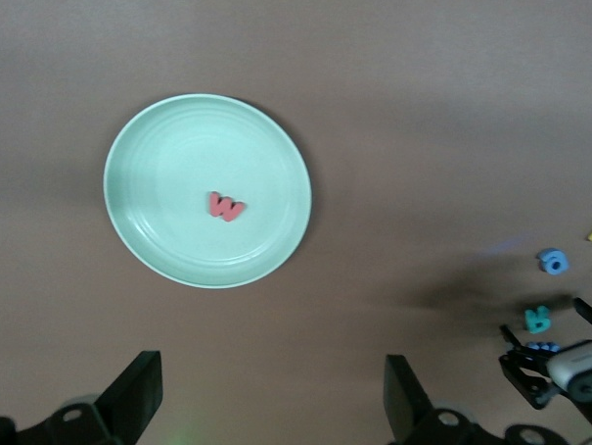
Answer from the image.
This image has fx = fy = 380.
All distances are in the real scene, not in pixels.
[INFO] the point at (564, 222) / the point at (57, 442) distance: 496mm
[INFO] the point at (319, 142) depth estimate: 380mm
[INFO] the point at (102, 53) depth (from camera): 342mm
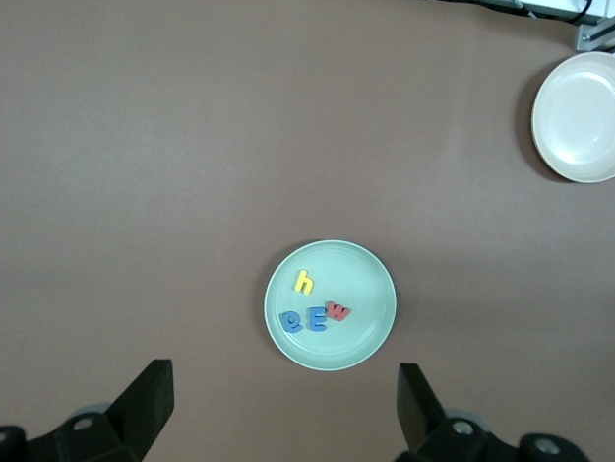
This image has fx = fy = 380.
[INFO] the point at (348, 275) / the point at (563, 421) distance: 466mm
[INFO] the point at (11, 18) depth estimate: 528mm
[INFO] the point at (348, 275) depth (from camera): 588mm
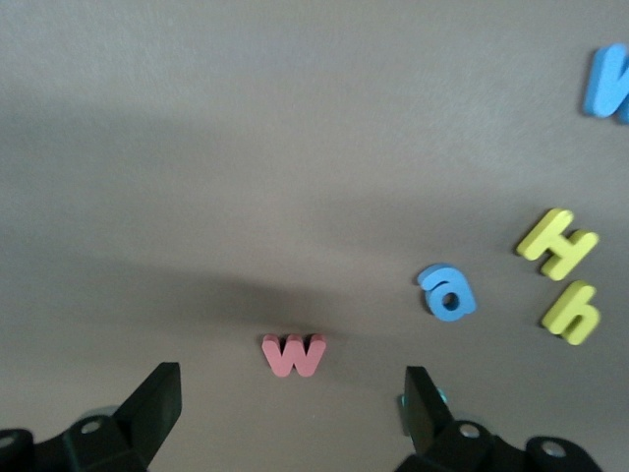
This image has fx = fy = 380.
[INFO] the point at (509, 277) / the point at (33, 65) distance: 269mm
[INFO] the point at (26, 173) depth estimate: 193mm
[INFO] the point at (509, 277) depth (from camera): 218mm
